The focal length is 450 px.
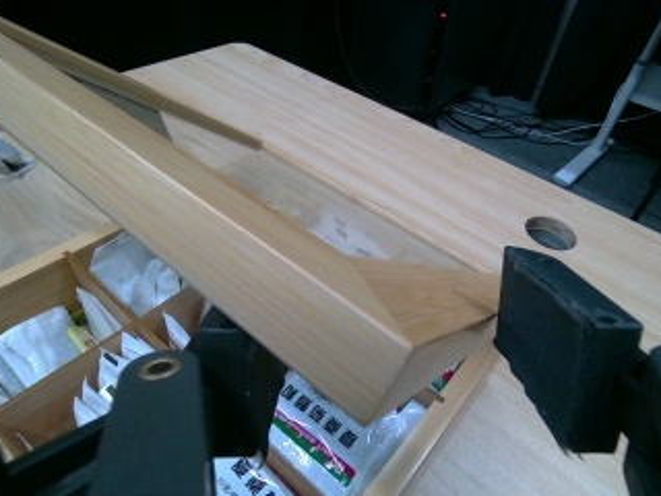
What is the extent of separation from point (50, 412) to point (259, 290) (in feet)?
0.637

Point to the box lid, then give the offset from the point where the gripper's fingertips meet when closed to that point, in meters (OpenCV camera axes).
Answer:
(176, 218), offset (-0.040, -0.011, -0.037)

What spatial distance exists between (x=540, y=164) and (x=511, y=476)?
1.787 m

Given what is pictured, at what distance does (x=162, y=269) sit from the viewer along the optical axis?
0.260 metres

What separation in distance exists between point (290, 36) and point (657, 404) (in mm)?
1707

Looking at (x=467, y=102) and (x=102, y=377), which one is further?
(x=467, y=102)

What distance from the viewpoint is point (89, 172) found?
0.085 m

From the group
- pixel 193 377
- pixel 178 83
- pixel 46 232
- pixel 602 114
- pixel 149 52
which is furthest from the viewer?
pixel 602 114

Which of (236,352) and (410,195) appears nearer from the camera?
(236,352)

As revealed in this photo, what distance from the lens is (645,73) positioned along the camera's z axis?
1.628m

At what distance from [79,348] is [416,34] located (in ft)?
5.507

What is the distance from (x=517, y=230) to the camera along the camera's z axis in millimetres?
421

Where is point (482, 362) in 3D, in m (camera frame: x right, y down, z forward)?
(0.078, 0.059, 0.226)

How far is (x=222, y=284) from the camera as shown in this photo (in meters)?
0.071

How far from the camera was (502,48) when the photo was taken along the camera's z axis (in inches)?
83.16

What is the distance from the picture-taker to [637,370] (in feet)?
0.214

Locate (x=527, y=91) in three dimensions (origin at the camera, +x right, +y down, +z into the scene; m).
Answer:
(0.981, -0.775, 2.167)

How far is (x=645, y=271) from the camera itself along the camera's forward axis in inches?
15.47
